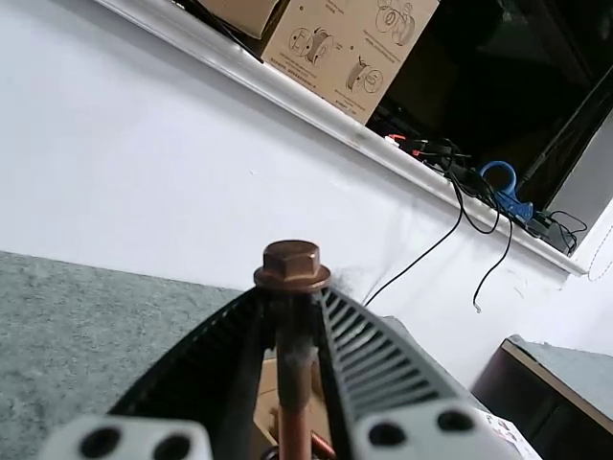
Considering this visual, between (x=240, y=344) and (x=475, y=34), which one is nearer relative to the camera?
(x=240, y=344)

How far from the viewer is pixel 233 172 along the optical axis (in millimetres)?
489

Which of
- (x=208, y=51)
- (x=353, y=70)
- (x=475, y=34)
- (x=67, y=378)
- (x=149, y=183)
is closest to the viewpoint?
(x=67, y=378)

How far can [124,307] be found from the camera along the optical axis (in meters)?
0.413

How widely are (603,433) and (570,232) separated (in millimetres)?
442

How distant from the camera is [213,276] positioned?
543 millimetres

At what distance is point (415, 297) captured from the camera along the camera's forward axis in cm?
80.7

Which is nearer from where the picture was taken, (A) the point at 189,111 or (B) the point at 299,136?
(A) the point at 189,111

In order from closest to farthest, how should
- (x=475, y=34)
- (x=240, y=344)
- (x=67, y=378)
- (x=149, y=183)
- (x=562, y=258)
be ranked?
1. (x=240, y=344)
2. (x=67, y=378)
3. (x=149, y=183)
4. (x=475, y=34)
5. (x=562, y=258)

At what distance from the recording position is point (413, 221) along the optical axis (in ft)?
2.342

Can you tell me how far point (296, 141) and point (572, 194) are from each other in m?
0.771

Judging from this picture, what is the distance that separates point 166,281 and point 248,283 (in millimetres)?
117

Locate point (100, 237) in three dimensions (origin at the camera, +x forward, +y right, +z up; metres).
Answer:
(0.442, -0.210, -0.007)

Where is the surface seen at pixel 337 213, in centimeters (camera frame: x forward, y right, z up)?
(61.0, 4.6, 2.4)

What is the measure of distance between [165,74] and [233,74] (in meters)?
0.064

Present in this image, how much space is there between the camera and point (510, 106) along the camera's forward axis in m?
0.881

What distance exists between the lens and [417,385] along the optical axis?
0.084 metres

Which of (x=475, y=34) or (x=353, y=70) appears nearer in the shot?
(x=353, y=70)

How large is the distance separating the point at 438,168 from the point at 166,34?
1.441ft

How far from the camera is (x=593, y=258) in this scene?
3.494 feet

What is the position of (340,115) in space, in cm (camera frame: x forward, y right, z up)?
(50.3, 4.1, 13.4)

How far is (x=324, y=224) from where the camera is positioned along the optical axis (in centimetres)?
60.6

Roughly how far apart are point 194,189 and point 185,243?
68 mm
